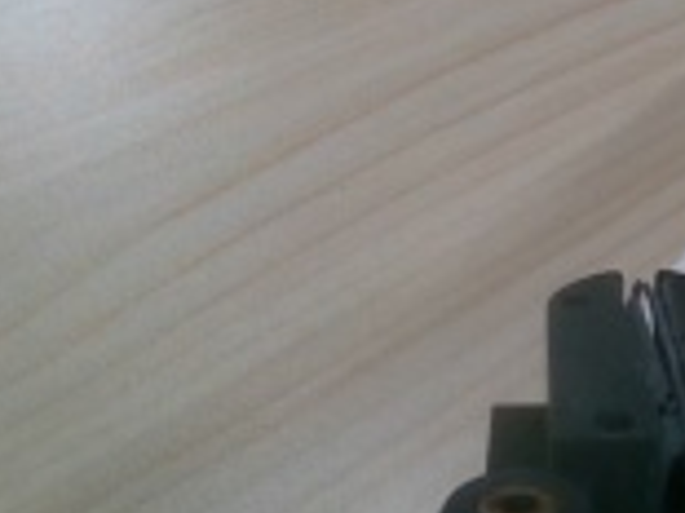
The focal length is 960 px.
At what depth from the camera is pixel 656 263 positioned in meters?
0.19

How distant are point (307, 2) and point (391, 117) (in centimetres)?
4.1

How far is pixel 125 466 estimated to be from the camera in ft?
0.52

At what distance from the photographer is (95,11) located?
0.23 meters

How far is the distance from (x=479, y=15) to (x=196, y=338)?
0.366ft

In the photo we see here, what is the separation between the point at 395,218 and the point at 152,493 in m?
0.07

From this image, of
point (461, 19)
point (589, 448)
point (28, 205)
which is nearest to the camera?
point (589, 448)

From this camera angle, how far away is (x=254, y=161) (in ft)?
0.66

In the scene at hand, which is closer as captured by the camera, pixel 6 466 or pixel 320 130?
pixel 6 466

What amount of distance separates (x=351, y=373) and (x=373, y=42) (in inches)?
3.52

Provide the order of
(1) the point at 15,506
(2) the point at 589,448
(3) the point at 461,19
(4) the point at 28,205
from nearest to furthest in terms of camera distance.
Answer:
(2) the point at 589,448 → (1) the point at 15,506 → (4) the point at 28,205 → (3) the point at 461,19

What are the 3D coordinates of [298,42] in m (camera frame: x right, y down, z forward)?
(-0.009, -0.048, 0.224)

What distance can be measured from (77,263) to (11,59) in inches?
2.18

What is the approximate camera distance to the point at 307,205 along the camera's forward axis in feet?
0.63

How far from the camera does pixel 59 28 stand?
0.22 m

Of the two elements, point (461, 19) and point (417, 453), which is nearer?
point (417, 453)

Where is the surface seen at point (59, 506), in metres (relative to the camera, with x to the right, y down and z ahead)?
(-0.041, 0.038, 0.154)

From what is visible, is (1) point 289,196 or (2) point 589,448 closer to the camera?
(2) point 589,448

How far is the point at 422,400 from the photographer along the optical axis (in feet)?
0.55

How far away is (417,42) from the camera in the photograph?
227 millimetres

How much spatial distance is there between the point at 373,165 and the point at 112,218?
51 mm

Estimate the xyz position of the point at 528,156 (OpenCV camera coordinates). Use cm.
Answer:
(4.0, -2.2, 20.5)

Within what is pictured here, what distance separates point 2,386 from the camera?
6.54 inches
